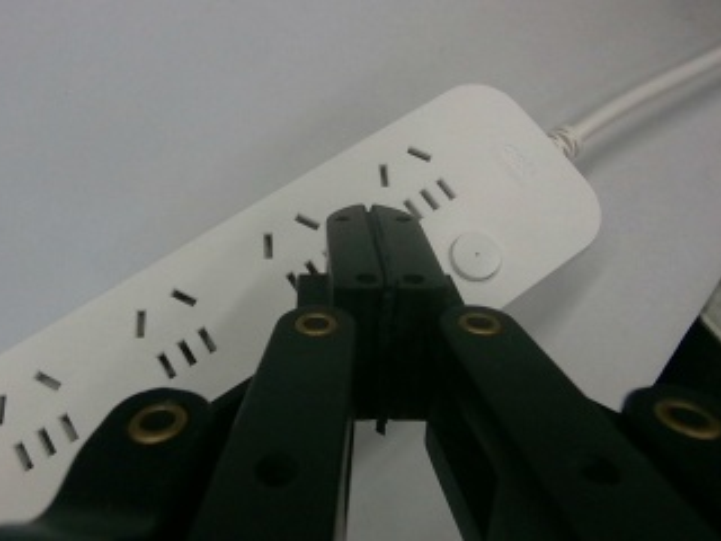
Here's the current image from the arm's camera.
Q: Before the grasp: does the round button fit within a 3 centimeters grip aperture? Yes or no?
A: yes
